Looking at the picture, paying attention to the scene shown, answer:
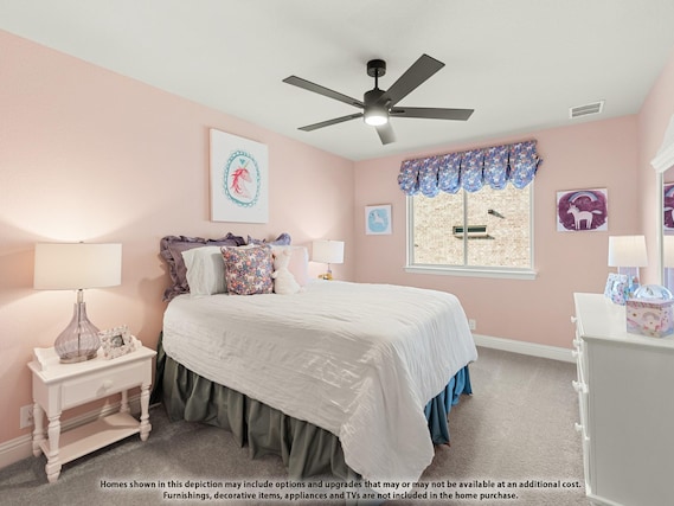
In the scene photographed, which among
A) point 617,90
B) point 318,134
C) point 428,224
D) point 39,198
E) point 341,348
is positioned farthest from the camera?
point 428,224

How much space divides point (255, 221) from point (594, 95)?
3212 mm

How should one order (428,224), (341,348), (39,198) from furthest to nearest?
(428,224), (39,198), (341,348)

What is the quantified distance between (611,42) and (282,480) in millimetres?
3168

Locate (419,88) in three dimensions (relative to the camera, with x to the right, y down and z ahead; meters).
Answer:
(0.65, -1.29, 2.60)

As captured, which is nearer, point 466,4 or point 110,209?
point 466,4

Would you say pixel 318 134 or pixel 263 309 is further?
pixel 318 134

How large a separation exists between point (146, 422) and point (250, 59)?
97.7 inches

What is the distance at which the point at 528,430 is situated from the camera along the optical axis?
2191mm

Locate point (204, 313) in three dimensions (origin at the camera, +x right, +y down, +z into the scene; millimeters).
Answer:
(-895, 408, 2254)

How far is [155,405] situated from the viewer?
2589mm

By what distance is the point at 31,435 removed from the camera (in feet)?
6.73

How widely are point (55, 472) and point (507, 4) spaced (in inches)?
134

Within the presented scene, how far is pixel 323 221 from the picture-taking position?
442 cm

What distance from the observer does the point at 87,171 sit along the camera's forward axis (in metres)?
2.31

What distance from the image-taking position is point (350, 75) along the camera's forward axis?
2.41 m

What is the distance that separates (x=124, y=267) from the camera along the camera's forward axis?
2.50 m

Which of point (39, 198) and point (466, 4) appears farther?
point (39, 198)

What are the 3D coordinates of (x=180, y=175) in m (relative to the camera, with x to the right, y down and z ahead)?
(-1.34, -0.66, 2.86)

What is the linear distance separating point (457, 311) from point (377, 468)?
136 cm

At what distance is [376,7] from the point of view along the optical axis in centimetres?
172

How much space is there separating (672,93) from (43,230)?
4076 mm

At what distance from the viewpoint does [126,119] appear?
2.51 meters
